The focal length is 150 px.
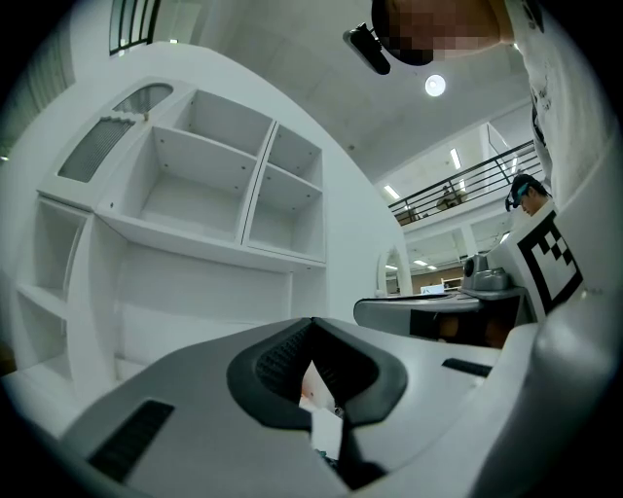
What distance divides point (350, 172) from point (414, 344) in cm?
168.1

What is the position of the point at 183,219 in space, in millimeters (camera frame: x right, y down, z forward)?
(-524, -116, 488)

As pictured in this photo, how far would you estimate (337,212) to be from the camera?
1087 mm

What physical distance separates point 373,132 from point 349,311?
5.470 meters

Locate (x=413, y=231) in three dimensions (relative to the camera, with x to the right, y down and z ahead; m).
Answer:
(2.670, -0.433, 3.406)

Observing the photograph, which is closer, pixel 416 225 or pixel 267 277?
pixel 267 277

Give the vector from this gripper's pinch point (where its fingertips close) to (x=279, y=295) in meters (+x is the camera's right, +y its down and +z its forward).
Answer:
(-0.155, 0.171, 0.554)

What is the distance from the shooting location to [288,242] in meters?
0.768

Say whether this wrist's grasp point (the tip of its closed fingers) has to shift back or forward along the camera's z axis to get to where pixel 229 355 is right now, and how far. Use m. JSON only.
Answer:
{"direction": "back", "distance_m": 0.055}

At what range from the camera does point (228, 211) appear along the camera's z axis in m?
0.611

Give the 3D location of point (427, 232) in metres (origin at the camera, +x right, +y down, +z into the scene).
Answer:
(2.918, -0.365, 3.126)

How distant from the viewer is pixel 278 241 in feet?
2.418

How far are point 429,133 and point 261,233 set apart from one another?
222.80 inches

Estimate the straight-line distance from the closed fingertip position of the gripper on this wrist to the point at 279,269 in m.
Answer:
0.535

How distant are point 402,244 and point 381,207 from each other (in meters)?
0.628

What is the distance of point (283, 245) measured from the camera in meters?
0.748

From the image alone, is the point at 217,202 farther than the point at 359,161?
No

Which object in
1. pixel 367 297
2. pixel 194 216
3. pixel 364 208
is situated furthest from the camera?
pixel 364 208

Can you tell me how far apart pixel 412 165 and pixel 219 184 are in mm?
5873

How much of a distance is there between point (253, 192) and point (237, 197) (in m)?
0.281

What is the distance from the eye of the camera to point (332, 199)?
109.3 centimetres

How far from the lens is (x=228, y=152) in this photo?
0.427 m

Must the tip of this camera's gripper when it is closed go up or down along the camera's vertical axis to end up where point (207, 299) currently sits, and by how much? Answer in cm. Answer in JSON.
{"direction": "down", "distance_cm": 14.6}

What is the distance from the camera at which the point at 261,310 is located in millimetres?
596

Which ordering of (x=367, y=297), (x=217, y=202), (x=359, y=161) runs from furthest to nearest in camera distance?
(x=359, y=161) > (x=367, y=297) > (x=217, y=202)

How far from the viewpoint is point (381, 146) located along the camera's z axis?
165.44 inches

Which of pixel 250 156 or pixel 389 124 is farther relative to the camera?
pixel 389 124
